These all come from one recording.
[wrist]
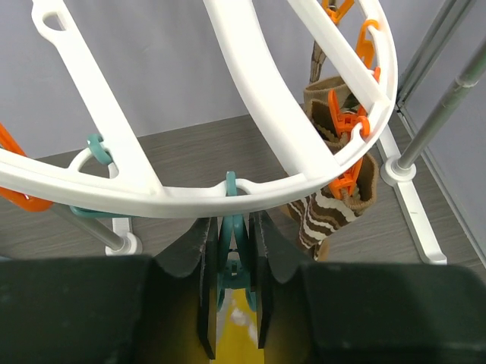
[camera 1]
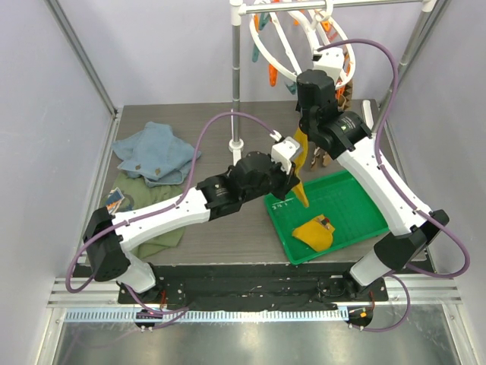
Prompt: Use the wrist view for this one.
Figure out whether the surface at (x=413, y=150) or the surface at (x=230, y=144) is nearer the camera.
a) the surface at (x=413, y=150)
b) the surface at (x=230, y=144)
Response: a)

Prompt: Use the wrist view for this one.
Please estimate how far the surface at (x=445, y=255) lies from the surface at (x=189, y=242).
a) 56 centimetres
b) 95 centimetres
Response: a)

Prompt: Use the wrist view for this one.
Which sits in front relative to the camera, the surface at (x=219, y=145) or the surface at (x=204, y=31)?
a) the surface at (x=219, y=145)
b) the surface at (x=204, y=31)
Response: b)

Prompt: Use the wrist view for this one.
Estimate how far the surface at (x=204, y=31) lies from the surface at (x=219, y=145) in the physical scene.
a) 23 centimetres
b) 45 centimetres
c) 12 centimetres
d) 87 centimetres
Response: a)

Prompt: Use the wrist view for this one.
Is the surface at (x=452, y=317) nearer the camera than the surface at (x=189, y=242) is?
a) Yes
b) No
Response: a)

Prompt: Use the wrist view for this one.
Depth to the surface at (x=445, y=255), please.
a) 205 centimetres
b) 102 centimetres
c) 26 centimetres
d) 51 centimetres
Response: d)

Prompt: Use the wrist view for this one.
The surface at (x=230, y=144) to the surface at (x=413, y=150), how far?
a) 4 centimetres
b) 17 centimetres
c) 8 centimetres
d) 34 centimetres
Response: d)

